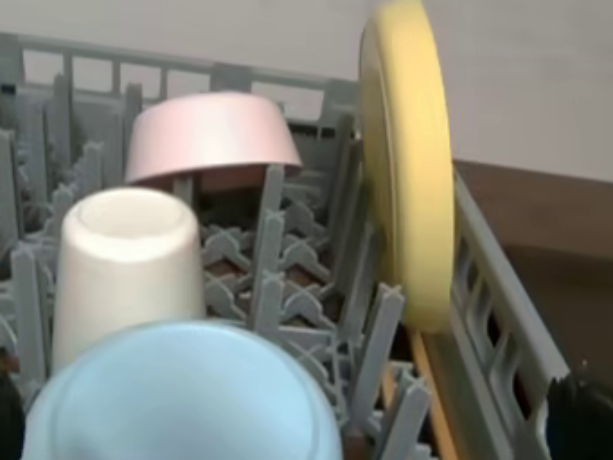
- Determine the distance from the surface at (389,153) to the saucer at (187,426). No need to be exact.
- 0.14m.
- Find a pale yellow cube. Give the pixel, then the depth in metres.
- Not in this picture.
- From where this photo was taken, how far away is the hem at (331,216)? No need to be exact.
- Not visible.
